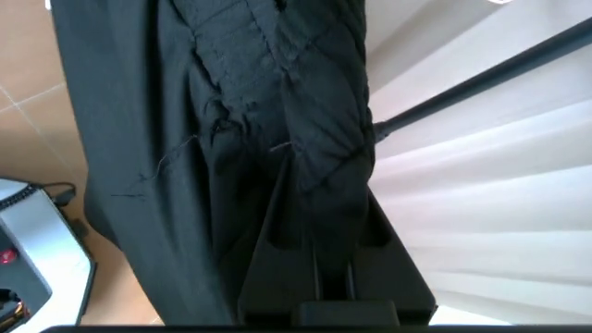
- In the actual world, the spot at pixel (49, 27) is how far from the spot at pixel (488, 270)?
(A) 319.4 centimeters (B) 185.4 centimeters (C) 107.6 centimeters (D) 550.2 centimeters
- (B)
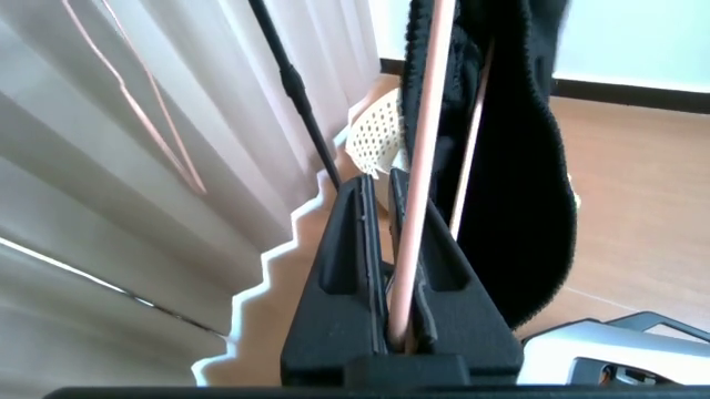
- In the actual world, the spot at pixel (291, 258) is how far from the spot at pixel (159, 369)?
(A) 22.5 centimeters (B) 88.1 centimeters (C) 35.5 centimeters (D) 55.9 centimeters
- (D)
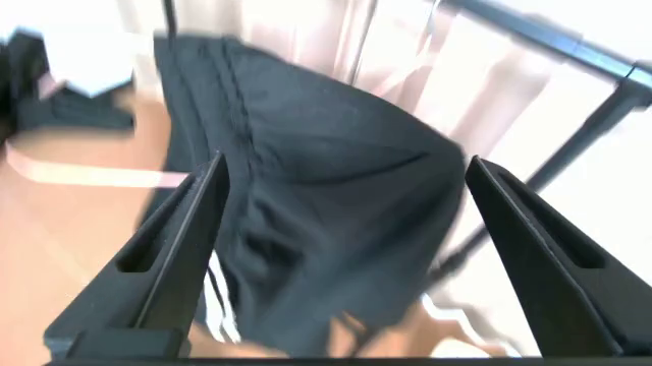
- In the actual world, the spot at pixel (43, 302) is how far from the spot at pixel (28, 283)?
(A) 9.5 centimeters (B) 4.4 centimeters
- (A)
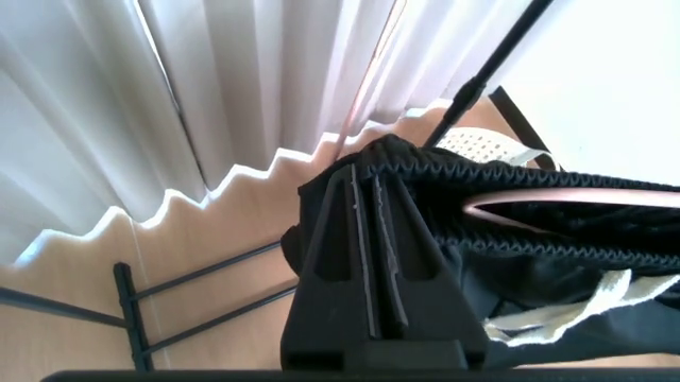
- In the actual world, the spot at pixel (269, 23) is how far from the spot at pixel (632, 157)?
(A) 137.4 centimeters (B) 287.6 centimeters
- (A)
